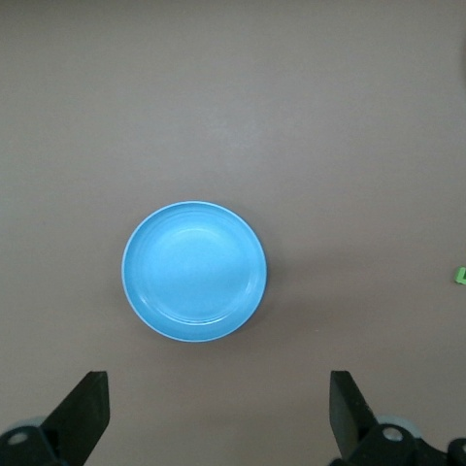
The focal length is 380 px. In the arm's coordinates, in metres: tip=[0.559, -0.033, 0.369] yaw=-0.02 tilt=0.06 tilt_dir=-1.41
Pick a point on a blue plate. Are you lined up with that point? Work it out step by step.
Blue plate: pixel (194, 262)
Spot straight below the gripper: (234, 244)
Offset right in the image: about -0.056 m
Offset up in the image: about -0.024 m
Image right, in the arm's axes = (cos(yaw), sin(yaw)) = (cos(-0.02), sin(-0.02)) = (1.000, -0.020)
Image up, in the arm's axes = (-sin(yaw), cos(yaw)) = (0.020, 1.000)
Move = offset right * image right + offset up * image up = -0.056 * (1.000, -0.020) + (-0.024) * (0.020, 1.000) = (-0.056, -0.023) m
Goal = tip + move = (0.559, -0.033) + (-0.056, -0.023) = (0.503, -0.056) m
Length of the move = sqrt((-0.056)^2 + (-0.023)^2) = 0.061 m
Lined up (within 0.02 m)? 0.061 >= 0.02, so no
